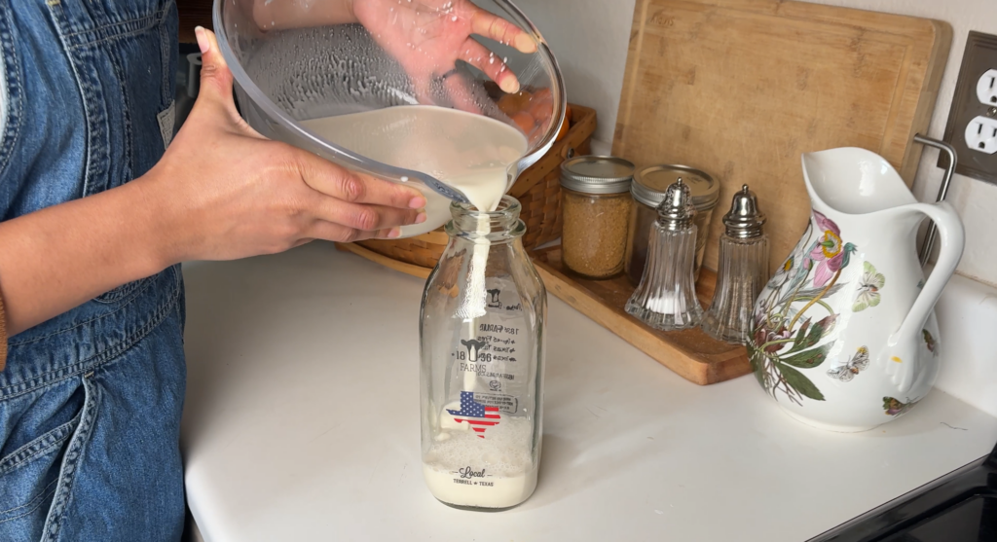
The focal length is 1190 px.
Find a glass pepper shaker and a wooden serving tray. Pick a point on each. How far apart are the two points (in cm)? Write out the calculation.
Glass pepper shaker: at (739, 270), depth ≈ 111.8 cm
Wooden serving tray: at (646, 338), depth ≈ 111.1 cm
Gap in the image plane ≈ 10.9 cm
Depth gap = 111.8 - 111.1 = 0.7 cm
Straight-line distance = sqrt(gap in the image plane^2 + depth gap^2) = sqrt(10.9^2 + 0.7^2) = 10.9 cm
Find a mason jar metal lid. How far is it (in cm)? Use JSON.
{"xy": [666, 176], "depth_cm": 118.8}
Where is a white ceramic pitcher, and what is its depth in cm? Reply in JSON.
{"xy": [854, 298], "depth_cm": 96.0}
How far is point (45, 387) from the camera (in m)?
0.882
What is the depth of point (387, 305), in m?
1.207
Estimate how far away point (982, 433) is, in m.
1.004
